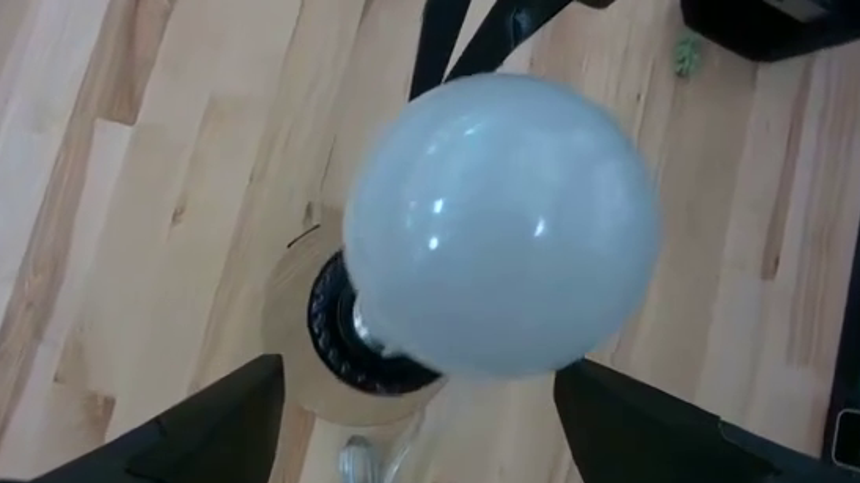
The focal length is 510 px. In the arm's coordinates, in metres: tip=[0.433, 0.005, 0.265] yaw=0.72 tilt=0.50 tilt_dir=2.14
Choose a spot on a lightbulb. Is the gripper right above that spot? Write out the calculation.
Lightbulb: at (499, 225)
Where the gripper would land: (422, 376)
Error right in the picture: about 0.008 m
Error up in the picture: about 0.024 m
Picture right, in the arm's axes = (cos(yaw), sin(yaw)) = (cos(0.72), sin(0.72)) = (0.752, 0.659)
Picture up, in the arm's axes = (-sin(yaw), cos(yaw)) = (-0.659, 0.752)
Move = error right * picture right + error up * picture up = 0.008 * (0.752, 0.659) + 0.024 * (-0.659, 0.752) = (-0.010, 0.023) m
Goal = tip + move = (0.433, 0.005) + (-0.010, 0.023) = (0.423, 0.028) m
Distance to move = sqrt((-0.010)^2 + 0.023^2) = 0.025 m
Lined up (within 0.02 m)? 0.025 >= 0.02, so no
